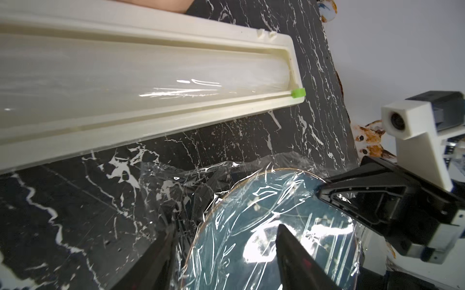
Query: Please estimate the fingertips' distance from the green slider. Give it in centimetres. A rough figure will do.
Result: The green slider is 19 cm away.
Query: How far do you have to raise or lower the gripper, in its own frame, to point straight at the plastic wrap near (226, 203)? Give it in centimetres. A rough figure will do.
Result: Go 3 cm down.
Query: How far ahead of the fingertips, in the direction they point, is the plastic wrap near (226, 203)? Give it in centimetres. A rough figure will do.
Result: Something like 5 cm.
